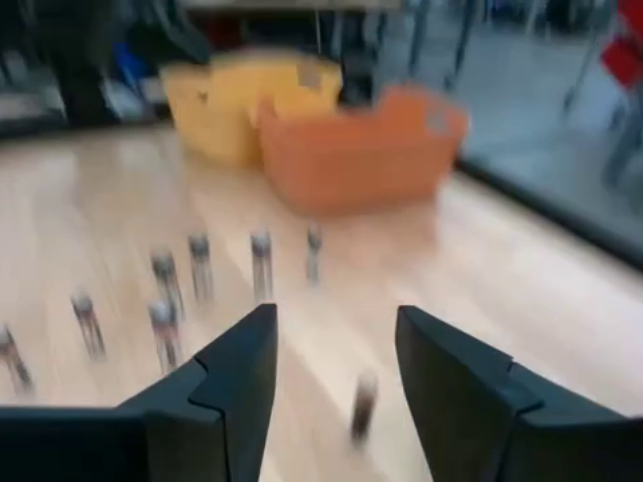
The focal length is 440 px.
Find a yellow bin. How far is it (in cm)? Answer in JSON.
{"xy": [283, 72], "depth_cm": 61.4}
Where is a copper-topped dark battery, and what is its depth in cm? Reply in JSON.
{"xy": [83, 303], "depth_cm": 25.5}
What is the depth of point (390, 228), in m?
0.41
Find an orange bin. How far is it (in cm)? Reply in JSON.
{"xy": [354, 161], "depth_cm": 39.9}
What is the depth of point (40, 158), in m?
0.50
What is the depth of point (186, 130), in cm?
50.0
